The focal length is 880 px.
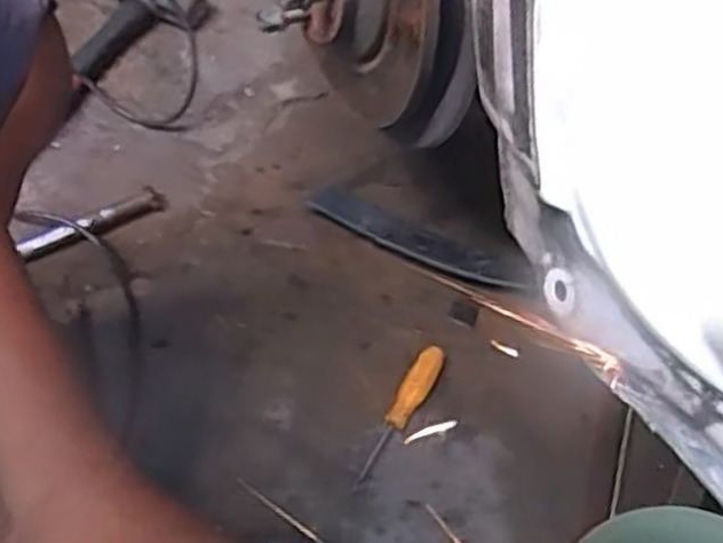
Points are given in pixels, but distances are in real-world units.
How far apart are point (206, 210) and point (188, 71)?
0.606 ft

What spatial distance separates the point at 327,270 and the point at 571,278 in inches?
22.91

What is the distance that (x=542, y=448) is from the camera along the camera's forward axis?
31.58 inches

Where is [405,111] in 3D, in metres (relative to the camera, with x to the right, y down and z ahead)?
(0.034, -0.123, 0.678)

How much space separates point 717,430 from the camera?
1.016ft

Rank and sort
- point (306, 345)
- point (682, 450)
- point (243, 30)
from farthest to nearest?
point (243, 30) → point (306, 345) → point (682, 450)

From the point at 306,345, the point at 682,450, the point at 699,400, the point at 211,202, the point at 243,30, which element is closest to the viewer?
the point at 699,400

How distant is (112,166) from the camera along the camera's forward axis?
94.0cm

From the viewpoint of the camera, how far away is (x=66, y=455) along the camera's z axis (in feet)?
1.06

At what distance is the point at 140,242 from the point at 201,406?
0.651 feet

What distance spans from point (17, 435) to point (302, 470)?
467mm

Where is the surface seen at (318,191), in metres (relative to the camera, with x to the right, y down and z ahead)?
(-0.045, -0.083, 0.918)

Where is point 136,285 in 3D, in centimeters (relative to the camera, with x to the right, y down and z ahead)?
(-22.2, 1.4, 87.2)

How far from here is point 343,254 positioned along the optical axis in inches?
35.94

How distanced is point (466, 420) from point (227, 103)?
0.46 m

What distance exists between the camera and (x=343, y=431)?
78.7 centimetres

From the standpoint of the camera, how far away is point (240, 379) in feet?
2.70

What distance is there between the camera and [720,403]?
30.1 cm

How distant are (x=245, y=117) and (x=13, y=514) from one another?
73.2 cm

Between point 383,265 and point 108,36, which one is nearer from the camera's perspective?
point 383,265

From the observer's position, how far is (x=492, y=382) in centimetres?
82.5

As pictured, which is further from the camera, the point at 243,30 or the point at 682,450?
the point at 243,30

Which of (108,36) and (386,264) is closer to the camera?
(386,264)
